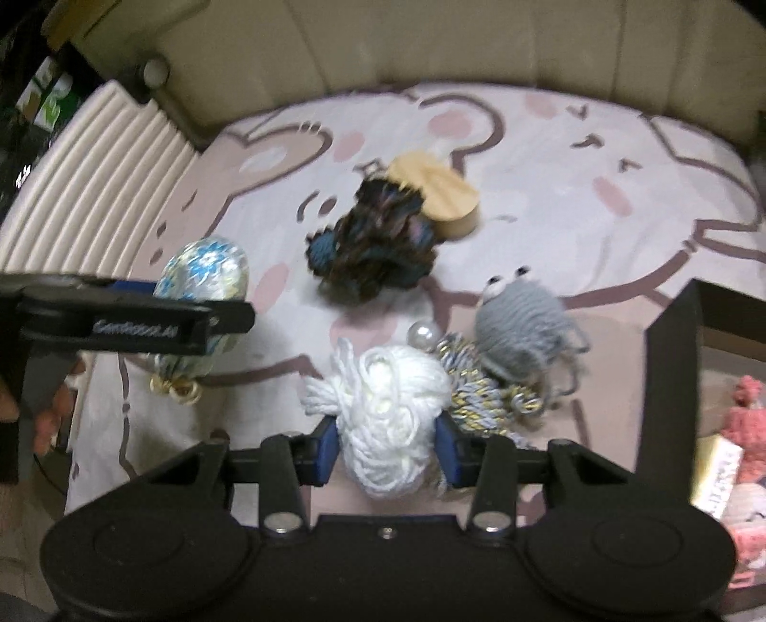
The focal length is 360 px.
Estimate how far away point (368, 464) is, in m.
0.12
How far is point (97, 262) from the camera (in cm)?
32.8
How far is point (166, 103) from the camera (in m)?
0.38
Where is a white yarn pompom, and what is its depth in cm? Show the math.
Location: (387, 398)
Endpoints: (306, 391), (433, 436)
Span in pixels = sqrt((433 - 306)^2 + (436 - 391)^2) = 135 px
True span: about 5.2 cm
Depth = focal length * true span / span in pixels = 360 * 5.2 / 135 = 13.9 cm
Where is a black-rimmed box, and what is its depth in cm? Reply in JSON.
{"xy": [682, 374], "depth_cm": 13.7}
